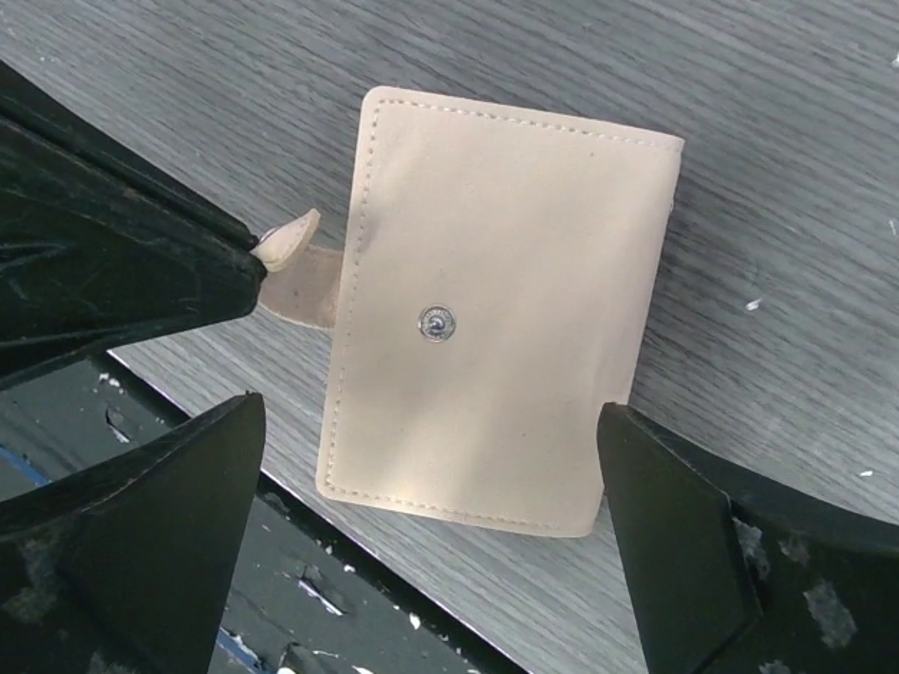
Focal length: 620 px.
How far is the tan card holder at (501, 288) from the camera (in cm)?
15.1
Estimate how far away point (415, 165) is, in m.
0.143
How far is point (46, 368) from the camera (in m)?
0.110
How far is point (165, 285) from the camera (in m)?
0.113
